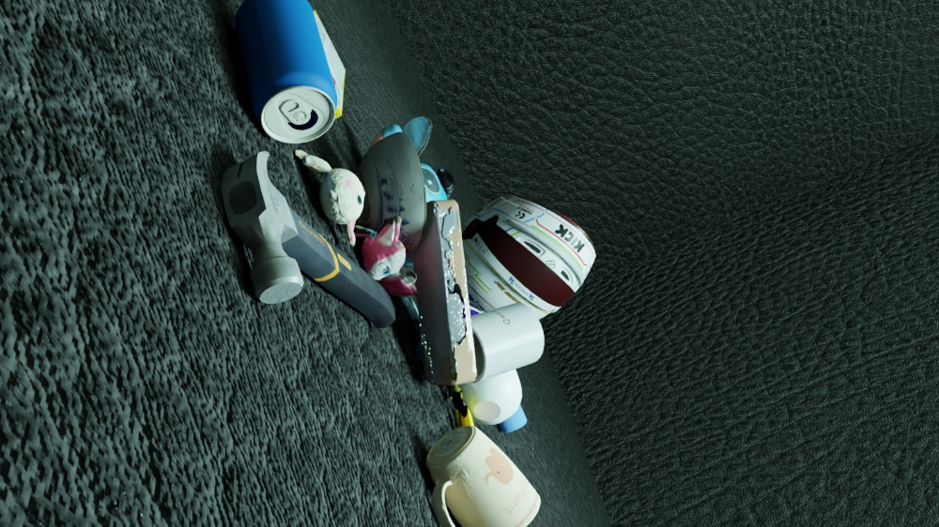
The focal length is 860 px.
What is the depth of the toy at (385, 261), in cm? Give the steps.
Edges: (391, 219), (410, 296)
True size ≈ 8.9 cm
Apparent size = √((410 - 391)² + (296 - 219)²) = 79 px
Depth = focal length · true size / apparent size = 860 · 8.9 / 79 = 96.9 cm
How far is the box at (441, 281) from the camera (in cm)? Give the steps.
Edges: (432, 202), (452, 386)
True size ≈ 22.4 cm
Apparent size = √((452 - 432)² + (386 - 202)²) = 185 px
Depth = focal length · true size / apparent size = 860 · 22.4 / 185 = 104.1 cm
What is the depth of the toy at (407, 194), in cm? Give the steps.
Edges: (411, 118), (411, 254)
True size ≈ 18.6 cm
Apparent size = 254 - 118 = 136 px
Depth = focal length · true size / apparent size = 860 · 18.6 / 136 = 117.6 cm
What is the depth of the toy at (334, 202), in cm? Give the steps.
Edges: (304, 150), (352, 245)
True size ≈ 11.2 cm
Apparent size = √((352 - 304)² + (245 - 150)²) = 106 px
Depth = focal length · true size / apparent size = 860 · 11.2 / 106 = 90.9 cm
